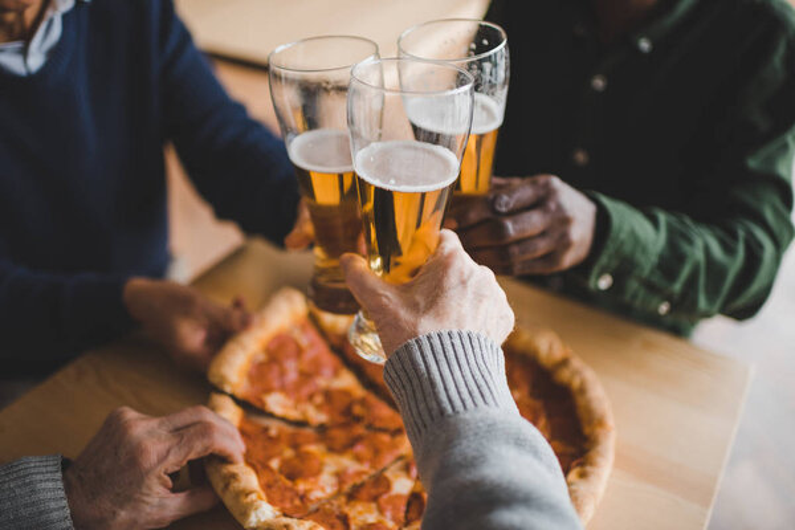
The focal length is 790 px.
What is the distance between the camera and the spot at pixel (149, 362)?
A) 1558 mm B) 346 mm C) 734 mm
C)

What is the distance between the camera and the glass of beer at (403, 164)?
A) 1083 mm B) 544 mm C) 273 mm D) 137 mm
B)

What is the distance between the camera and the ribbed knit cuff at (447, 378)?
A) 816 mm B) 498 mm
B)

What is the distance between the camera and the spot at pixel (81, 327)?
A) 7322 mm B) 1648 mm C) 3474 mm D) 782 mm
D)

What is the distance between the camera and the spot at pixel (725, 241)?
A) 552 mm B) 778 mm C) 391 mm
B)

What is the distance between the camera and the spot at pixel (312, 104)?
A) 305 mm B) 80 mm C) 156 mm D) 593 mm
D)

